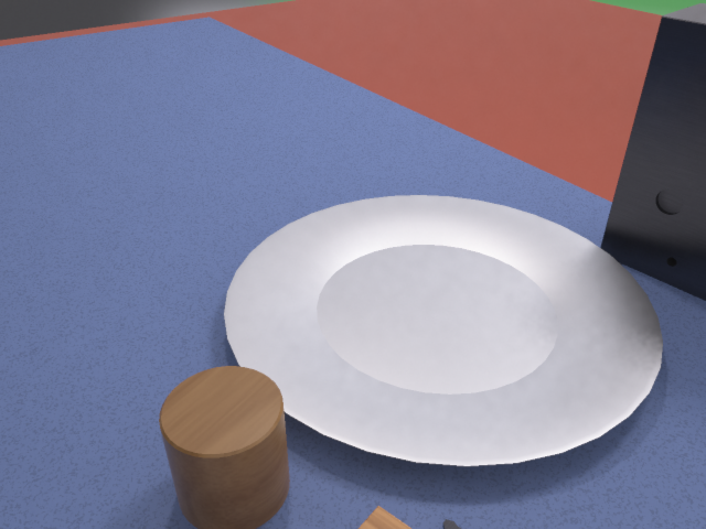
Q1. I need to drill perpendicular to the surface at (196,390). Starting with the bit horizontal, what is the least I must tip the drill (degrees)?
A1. 90°

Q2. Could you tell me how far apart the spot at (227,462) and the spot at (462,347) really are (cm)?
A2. 15.7 centimeters

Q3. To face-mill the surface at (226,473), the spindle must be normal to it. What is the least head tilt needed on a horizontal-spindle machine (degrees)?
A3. 0°

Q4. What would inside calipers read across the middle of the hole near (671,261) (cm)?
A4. 0.6 centimeters

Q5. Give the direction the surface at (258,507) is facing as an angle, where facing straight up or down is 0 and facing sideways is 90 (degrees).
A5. 90°

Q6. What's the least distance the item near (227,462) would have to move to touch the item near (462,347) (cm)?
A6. 1.1 centimeters

